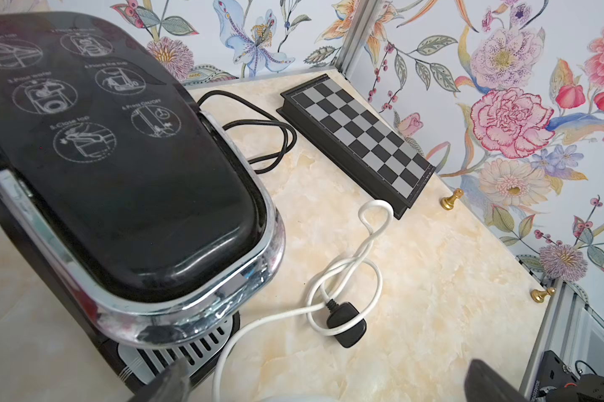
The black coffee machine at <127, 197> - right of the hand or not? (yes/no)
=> no
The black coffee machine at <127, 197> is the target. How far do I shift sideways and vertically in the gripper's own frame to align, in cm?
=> left by 8.7, then up by 4.0
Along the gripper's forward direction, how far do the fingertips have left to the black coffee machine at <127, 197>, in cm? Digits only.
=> 5.0
